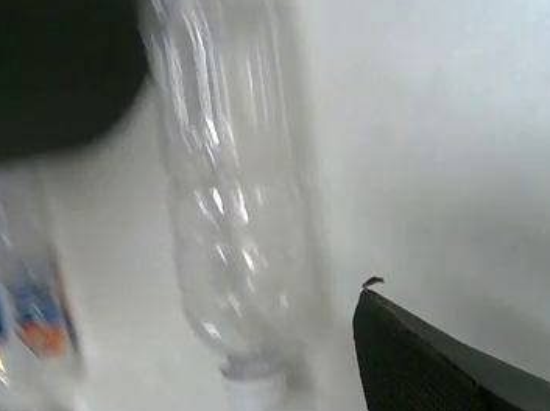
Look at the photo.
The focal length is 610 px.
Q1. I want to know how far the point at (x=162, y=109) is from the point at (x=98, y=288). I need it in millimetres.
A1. 128 millimetres.

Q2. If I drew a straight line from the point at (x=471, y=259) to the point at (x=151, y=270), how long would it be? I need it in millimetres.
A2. 182 millimetres.

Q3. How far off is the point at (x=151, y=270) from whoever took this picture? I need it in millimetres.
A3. 363 millimetres.

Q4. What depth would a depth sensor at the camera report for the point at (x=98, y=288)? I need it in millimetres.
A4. 388 millimetres.

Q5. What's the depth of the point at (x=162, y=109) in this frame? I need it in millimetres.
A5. 345 millimetres.

